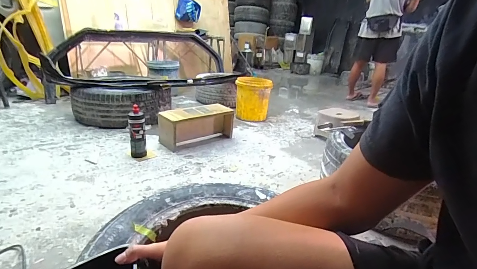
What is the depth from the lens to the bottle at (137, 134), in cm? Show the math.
Edge pixels: (135, 103), (138, 158)
Actual size parallel to the image plane ≈ 28.6 cm
Size in pixels = √((138 − 135)² + (158 − 103)²) = 55 px
Focal length ≈ 280 px
Depth = focal length × actual size / size in pixels = 280 × 28.6 / 55 = 145.6 cm
